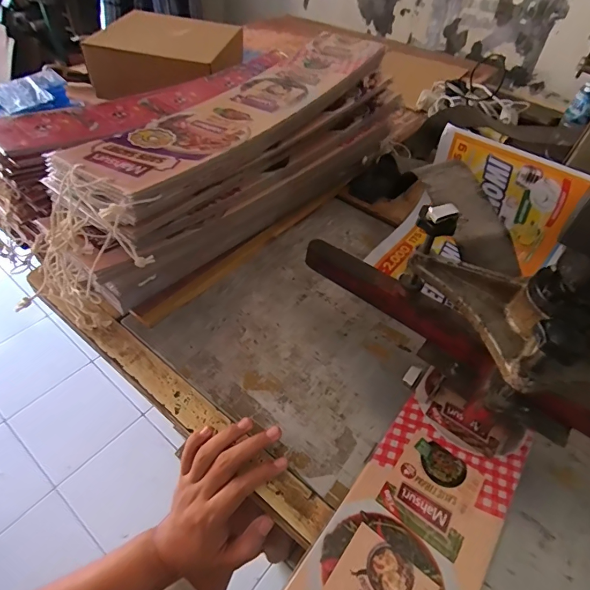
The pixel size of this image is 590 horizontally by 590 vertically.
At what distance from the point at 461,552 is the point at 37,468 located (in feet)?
4.251

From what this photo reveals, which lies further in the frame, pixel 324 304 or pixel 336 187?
pixel 336 187

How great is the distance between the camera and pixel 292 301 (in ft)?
1.684

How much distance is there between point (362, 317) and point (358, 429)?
0.150 meters

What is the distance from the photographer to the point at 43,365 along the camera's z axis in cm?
177.9

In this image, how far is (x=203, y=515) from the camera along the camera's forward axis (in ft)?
1.174

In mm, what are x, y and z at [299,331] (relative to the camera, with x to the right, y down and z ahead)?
(5, 45, 482)

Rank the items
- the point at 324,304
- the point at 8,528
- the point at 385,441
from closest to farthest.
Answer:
the point at 385,441 < the point at 324,304 < the point at 8,528

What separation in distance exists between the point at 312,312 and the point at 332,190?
26.8 centimetres

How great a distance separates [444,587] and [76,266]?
45.9 centimetres

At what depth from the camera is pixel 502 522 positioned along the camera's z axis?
354 mm

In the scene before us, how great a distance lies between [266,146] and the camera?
0.507 metres

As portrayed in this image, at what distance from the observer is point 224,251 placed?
21.42 inches

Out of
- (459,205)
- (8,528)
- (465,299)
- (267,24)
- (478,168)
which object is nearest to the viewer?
(465,299)

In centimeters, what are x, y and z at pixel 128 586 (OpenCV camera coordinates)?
(-16.0, 28.1, 37.6)

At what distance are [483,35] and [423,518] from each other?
168.9 centimetres

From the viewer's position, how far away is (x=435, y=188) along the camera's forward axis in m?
0.453

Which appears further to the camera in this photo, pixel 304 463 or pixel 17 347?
pixel 17 347

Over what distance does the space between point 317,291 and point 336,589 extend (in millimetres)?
323

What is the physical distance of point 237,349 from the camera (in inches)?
17.94

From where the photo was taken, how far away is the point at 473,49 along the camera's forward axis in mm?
1471

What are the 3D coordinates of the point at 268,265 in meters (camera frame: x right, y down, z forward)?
(-0.037, -0.041, 0.551)

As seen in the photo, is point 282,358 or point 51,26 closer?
point 282,358
